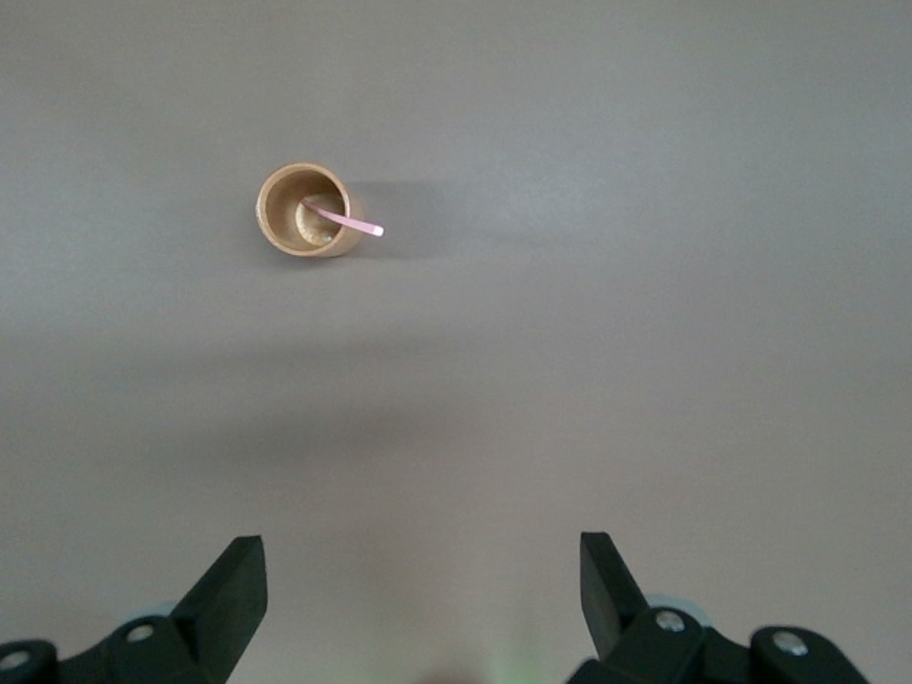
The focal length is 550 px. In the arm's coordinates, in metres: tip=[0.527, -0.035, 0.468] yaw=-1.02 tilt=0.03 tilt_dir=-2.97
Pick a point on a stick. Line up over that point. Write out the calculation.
Stick: at (352, 221)
Where the gripper would land: (451, 336)
Gap right in the picture ≈ -0.091 m
Gap up in the picture ≈ 0.124 m
Picture right, in the arm's axes = (cos(yaw), sin(yaw)) = (cos(-1.02), sin(-1.02)) = (0.523, -0.852)
Picture up, in the arm's axes = (-sin(yaw), cos(yaw)) = (0.852, 0.523)
Move = gap right × picture right + gap up × picture up = -0.091 × (0.523, -0.852) + 0.124 × (0.852, 0.523) = (0.058, 0.142) m
New position = tip + move = (0.527, -0.035) + (0.058, 0.142) = (0.585, 0.107) m
Distance to move = √(0.058² + 0.142²) = 0.153 m
Already lined up (within 0.02 m)? 0.153 ≥ 0.02, so no
